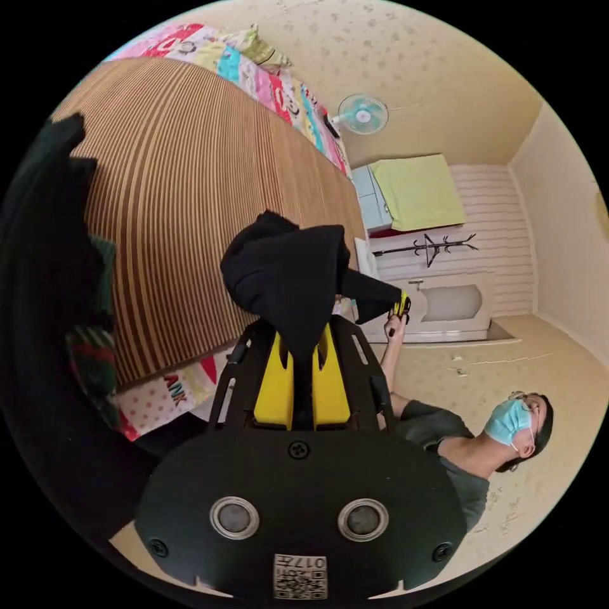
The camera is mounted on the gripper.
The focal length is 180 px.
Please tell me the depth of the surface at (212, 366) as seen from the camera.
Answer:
287 mm, roughly.
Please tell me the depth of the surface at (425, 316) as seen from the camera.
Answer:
2288 mm, roughly.
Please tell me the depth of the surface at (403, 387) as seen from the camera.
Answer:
1165 mm, roughly.
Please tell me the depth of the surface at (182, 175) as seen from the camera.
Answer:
234 mm, roughly.
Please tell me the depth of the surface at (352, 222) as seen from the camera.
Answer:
1039 mm, roughly.
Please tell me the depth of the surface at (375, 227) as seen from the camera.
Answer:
2066 mm, roughly.
